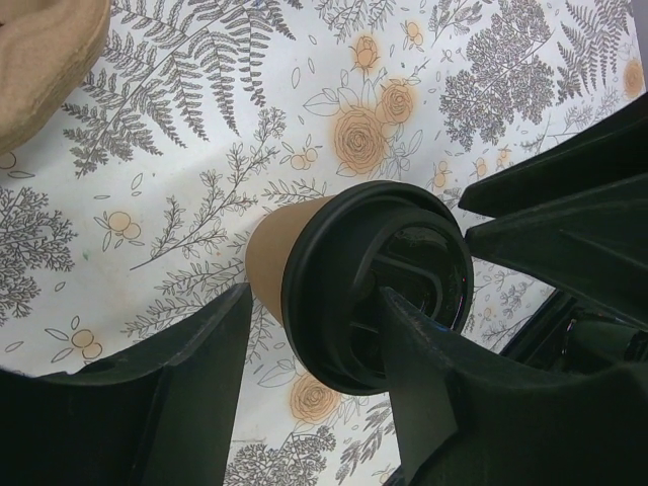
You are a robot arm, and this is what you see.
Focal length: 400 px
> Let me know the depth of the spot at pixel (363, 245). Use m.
I'd estimate 0.137 m.
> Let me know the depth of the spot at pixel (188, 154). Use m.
I'd estimate 0.211 m.
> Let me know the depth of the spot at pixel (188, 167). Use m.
I'd estimate 0.212 m.
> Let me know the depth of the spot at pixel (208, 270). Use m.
I'd estimate 0.223 m.
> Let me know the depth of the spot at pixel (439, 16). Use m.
I'd estimate 0.284 m.
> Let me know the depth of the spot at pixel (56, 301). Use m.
I'd estimate 0.189 m.
